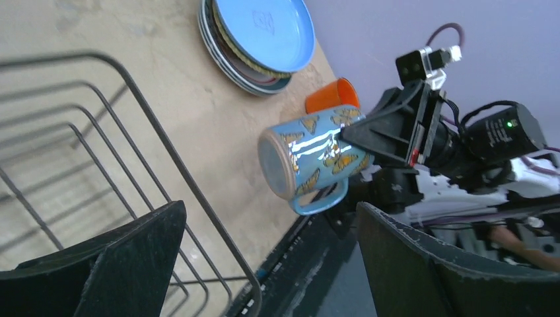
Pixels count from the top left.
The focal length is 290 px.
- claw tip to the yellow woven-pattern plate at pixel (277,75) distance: 35 centimetres
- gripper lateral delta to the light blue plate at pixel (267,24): 2 centimetres to the left
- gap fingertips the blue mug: 14 centimetres
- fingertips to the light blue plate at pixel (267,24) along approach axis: 41 centimetres
